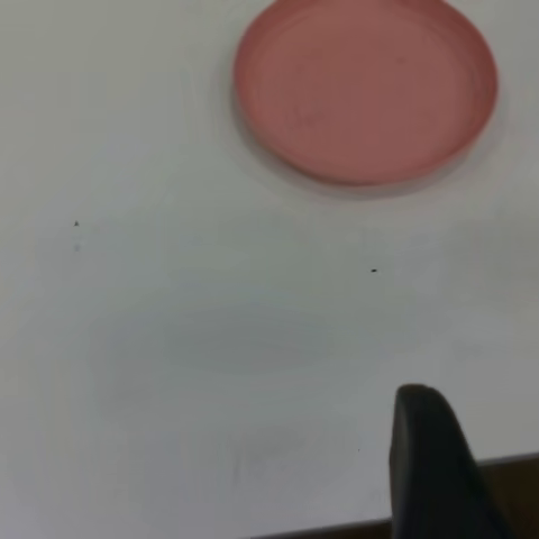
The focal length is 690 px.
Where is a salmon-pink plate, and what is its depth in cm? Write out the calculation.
Pixel: (366, 92)
Opposite edges: (237, 92), (496, 92)
Size in the image = 496 - 237 = 259 px
Real size ~ 19.6 cm
Distance from the camera = focal length * real size / size in the image = 690 * 19.6 / 259 = 52.2 cm
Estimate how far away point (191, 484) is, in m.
0.413
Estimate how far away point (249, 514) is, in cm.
40.5
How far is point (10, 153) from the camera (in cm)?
52.0
